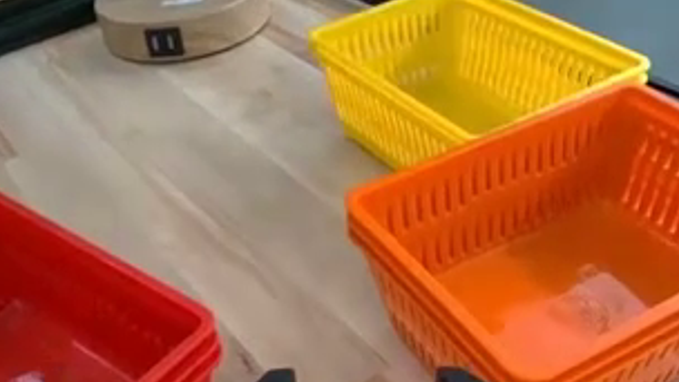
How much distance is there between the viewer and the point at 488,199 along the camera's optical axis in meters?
0.333

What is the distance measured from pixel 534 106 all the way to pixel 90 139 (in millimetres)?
283

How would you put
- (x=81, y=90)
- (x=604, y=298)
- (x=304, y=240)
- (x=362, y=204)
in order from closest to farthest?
(x=362, y=204) < (x=604, y=298) < (x=304, y=240) < (x=81, y=90)

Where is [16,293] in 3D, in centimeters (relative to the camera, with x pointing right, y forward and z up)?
(-15.2, 33.2, -4.8)

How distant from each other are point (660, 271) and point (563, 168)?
63 mm

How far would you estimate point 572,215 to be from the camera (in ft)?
1.191

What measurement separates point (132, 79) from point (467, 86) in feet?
0.810

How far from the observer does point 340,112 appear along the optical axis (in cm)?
44.9

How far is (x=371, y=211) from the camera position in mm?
299

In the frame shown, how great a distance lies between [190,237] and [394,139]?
122 mm

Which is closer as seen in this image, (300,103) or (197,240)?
(197,240)

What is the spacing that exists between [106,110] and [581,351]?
0.389 metres

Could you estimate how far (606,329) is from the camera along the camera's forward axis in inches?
12.14

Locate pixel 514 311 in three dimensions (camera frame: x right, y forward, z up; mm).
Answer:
(76, 320, -53)

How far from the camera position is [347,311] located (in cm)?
33.6

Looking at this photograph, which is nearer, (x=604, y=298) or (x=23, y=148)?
(x=604, y=298)

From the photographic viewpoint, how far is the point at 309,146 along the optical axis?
454 mm

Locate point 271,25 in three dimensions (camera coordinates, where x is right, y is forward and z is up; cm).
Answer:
(-5.6, 60.6, 13.2)

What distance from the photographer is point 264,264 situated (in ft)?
1.208

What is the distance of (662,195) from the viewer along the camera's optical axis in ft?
1.128

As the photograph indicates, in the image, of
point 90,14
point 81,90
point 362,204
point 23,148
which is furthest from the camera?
point 90,14

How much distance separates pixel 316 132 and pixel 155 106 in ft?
0.415

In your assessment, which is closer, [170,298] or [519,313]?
[170,298]
